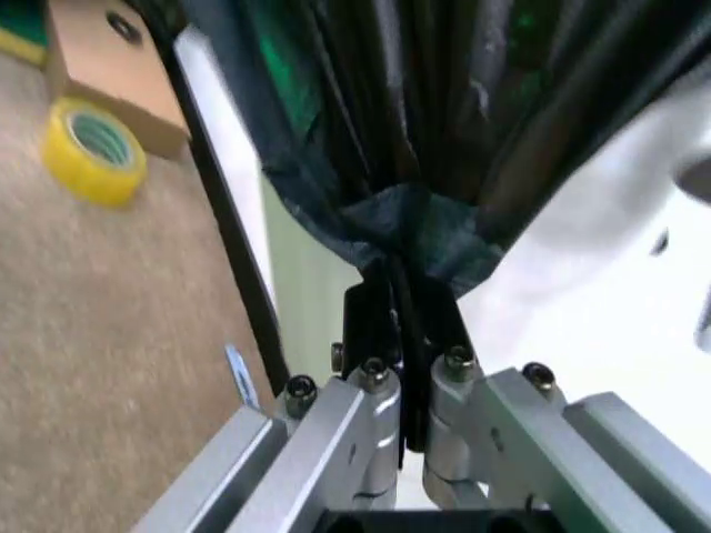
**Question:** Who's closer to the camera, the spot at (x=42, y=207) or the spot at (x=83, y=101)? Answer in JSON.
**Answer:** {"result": "spot at (x=42, y=207)"}

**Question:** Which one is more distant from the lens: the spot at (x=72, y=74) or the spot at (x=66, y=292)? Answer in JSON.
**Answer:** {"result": "spot at (x=72, y=74)"}

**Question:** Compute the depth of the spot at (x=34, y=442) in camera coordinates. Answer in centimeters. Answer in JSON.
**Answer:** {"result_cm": 32.1}

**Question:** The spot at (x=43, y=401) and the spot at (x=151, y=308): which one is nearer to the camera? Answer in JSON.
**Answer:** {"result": "spot at (x=43, y=401)"}

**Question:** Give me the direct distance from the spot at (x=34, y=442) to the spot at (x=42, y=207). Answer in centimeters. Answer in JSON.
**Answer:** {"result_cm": 23.8}

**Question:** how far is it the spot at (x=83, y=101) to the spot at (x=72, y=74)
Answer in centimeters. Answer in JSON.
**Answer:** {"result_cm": 2.9}

